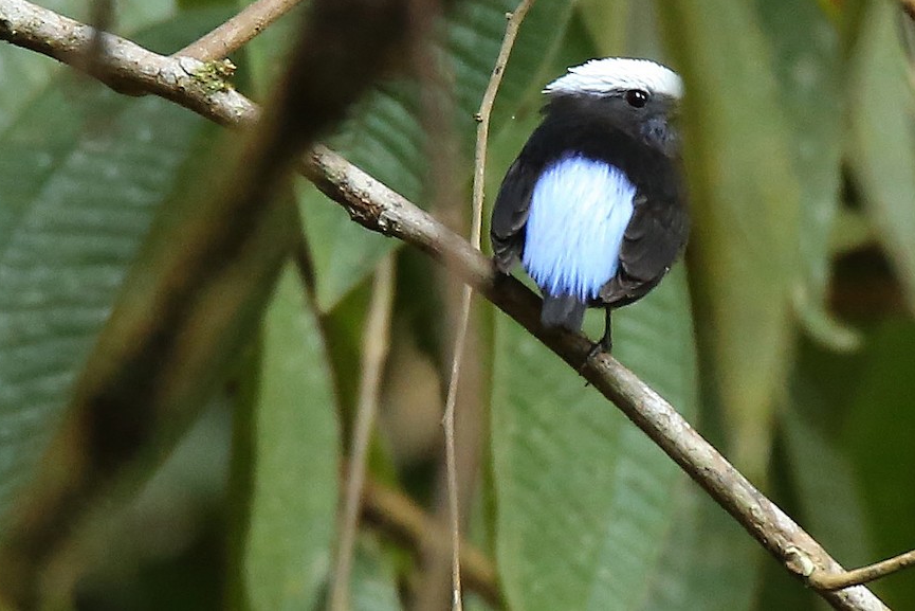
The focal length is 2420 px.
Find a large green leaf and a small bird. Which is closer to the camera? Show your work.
Large green leaf: pixel (731, 165), depth ≈ 27.5 cm
Small bird: pixel (597, 193), depth ≈ 47.0 cm
Depths: 27.5 < 47.0
Closer to the camera: large green leaf
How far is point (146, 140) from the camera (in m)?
0.537
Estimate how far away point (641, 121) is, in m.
0.505
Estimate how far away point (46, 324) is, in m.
0.515
